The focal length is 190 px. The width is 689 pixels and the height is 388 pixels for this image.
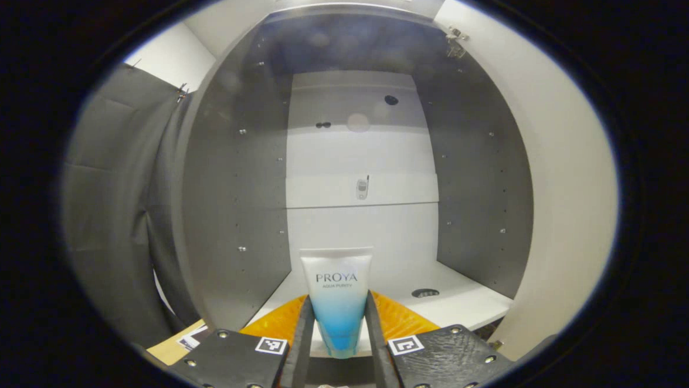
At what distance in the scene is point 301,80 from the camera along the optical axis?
18.95 inches

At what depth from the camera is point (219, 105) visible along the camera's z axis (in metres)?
0.163

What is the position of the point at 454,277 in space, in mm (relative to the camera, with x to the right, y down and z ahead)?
(225, 186, 294)

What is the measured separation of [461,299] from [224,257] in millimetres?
340

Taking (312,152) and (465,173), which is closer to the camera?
(465,173)

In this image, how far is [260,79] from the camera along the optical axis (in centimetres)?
26.1

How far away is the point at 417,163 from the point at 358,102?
25.0cm

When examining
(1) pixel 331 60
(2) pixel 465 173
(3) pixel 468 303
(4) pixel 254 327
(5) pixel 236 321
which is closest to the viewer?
(4) pixel 254 327

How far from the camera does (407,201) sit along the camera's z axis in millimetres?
427

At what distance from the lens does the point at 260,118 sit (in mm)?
287

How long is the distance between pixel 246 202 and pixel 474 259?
39.8cm

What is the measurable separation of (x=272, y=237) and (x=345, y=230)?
0.542ft

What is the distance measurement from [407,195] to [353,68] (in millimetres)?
477

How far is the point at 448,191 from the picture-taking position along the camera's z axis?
0.372 m

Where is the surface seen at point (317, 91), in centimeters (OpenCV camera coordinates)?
(-7.6, -34.6, 47.4)

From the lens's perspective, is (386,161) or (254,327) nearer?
(254,327)

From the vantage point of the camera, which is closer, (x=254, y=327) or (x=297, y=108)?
(x=254, y=327)

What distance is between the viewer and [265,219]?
0.305 metres

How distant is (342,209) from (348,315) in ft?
1.057

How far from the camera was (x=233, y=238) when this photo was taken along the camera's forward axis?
19.8cm

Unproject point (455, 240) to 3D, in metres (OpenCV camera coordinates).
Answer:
(0.235, 0.107, 0.333)

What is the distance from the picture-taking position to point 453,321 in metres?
0.152

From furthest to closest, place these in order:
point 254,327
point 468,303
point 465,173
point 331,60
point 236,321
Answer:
1. point 331,60
2. point 465,173
3. point 468,303
4. point 236,321
5. point 254,327
